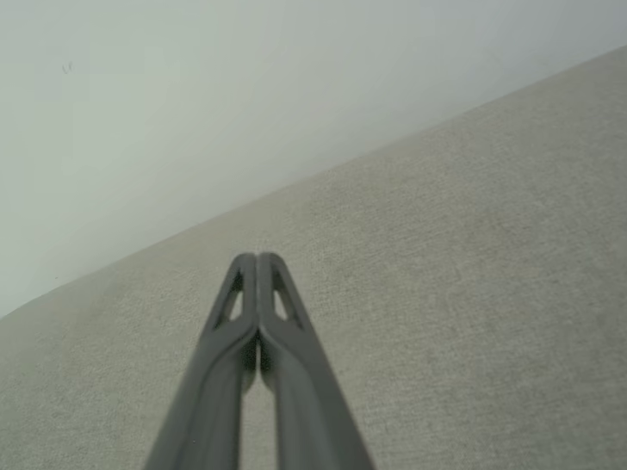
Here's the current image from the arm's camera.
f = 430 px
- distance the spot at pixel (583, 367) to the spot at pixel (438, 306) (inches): 3.1
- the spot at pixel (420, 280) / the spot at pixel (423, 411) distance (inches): 3.6
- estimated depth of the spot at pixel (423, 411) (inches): 8.8
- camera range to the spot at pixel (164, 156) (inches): 26.8
